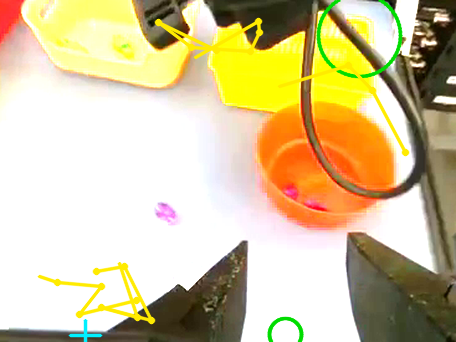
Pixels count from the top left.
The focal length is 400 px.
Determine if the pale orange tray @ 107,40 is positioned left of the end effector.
yep
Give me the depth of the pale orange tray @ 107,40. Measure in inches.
17.4
